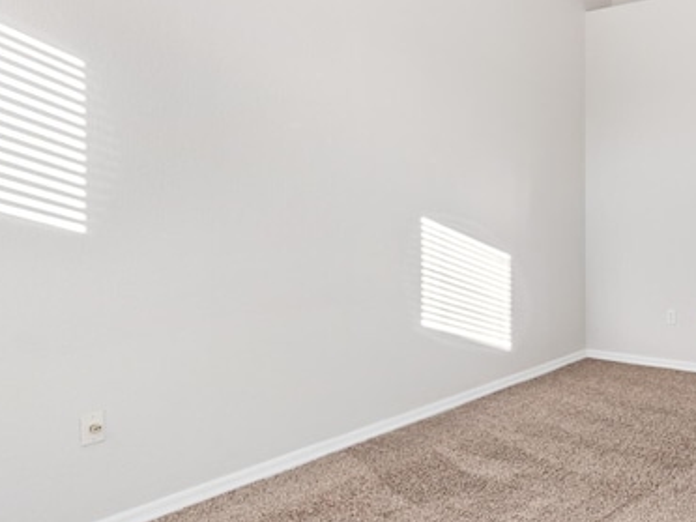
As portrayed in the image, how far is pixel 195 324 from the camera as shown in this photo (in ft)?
9.57

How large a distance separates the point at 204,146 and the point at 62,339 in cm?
91

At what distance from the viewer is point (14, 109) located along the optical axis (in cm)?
235

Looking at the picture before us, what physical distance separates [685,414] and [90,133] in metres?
3.33

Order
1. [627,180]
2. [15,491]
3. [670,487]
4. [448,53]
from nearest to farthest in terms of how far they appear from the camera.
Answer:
1. [15,491]
2. [670,487]
3. [448,53]
4. [627,180]

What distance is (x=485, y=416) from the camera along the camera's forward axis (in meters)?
4.00

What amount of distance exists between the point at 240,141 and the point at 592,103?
322 centimetres

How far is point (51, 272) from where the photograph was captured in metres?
2.48

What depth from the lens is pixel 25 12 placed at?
2367 millimetres

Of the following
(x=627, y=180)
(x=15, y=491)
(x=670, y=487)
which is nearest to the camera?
(x=15, y=491)

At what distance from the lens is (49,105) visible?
8.00 feet

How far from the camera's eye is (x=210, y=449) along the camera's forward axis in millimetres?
3001

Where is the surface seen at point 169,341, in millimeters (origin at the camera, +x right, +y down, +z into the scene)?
(-688, 307, 2835)

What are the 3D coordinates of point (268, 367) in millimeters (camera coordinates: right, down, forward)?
(-346, 461, 3204)

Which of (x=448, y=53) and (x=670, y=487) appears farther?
(x=448, y=53)

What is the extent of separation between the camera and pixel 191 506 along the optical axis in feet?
9.55

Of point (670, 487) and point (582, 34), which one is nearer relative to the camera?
point (670, 487)

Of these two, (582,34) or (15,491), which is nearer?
(15,491)

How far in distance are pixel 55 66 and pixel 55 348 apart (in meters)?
0.96

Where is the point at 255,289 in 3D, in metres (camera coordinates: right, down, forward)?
(-0.40, 0.12, 3.13)

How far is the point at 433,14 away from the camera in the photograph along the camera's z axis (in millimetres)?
3971

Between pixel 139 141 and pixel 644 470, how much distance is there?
2.50 metres

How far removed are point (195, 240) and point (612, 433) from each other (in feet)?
7.49
